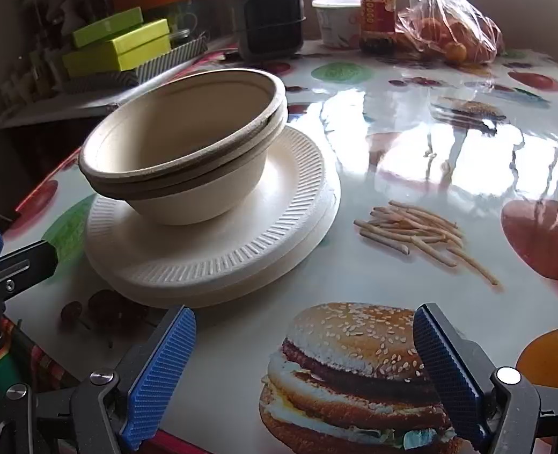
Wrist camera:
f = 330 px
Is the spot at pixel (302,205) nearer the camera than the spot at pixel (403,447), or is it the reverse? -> spot at pixel (403,447)
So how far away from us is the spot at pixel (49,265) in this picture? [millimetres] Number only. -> 137
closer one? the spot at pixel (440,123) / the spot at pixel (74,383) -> spot at pixel (74,383)
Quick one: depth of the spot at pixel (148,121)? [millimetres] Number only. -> 223
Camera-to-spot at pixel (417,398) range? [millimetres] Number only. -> 118
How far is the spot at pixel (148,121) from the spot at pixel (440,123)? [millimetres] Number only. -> 264
